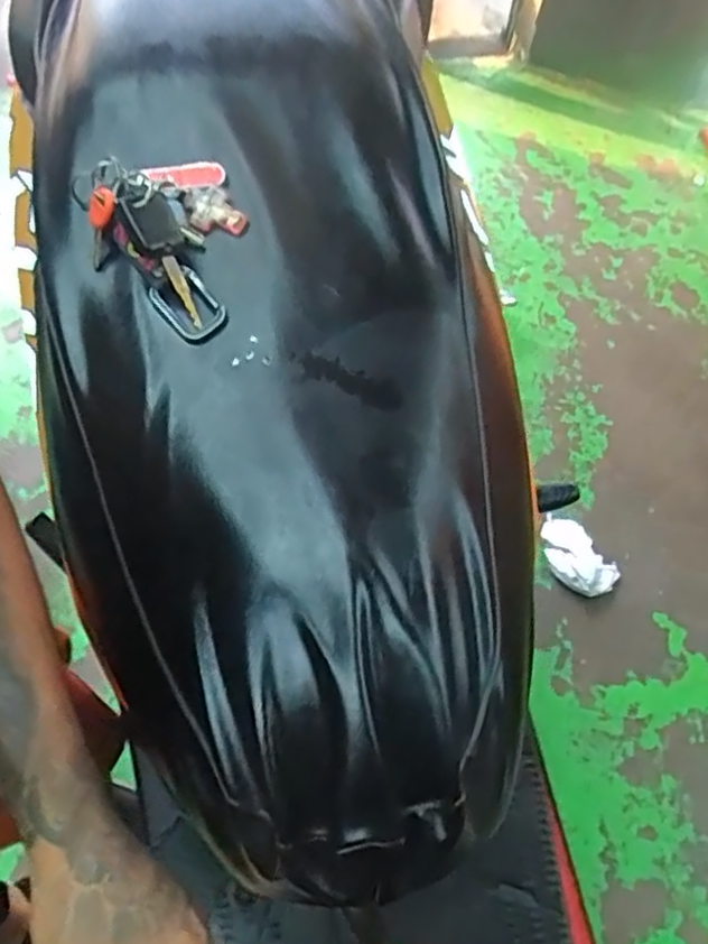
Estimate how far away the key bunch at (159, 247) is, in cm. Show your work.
Edges: (196, 161), (196, 345)
Physical span ~ 12.0 cm
Span in the image = 345 - 161 = 184 px
Focal length ~ 710 px
Distance = focal length * physical span / span in the image = 710 * 12.0 / 184 = 46.3 cm
